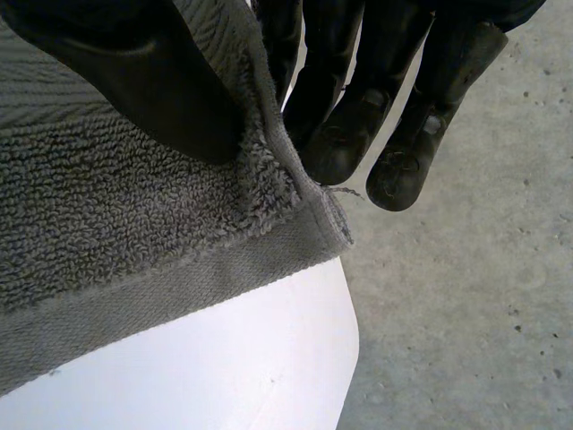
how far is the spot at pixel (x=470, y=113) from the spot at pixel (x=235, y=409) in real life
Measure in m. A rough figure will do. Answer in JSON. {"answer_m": 0.40}
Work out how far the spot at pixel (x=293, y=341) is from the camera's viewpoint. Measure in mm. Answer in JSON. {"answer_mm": 334}
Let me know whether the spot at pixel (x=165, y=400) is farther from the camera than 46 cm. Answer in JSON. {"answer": false}
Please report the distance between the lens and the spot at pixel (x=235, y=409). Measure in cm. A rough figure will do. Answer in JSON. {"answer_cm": 24}
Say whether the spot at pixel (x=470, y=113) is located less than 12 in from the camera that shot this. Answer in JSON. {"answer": false}
